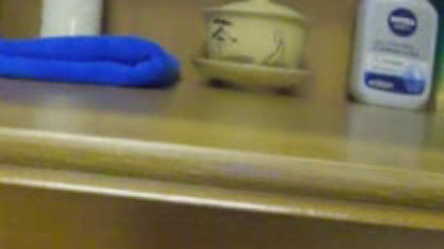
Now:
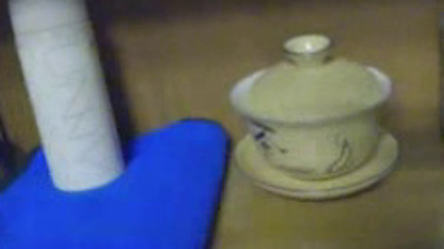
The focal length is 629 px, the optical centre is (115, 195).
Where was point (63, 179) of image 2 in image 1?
[54, 33]
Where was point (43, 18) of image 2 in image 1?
out of view
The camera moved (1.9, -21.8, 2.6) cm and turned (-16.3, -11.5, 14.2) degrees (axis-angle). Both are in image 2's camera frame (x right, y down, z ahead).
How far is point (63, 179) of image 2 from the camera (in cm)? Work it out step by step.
Same point in image 1: (54, 33)
Lens distortion: too large to triangulate
Depth ~ 35.0 cm
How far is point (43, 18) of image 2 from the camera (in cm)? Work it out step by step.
Same point in image 1: out of view, so can't triangulate
Depth ~ 31.4 cm
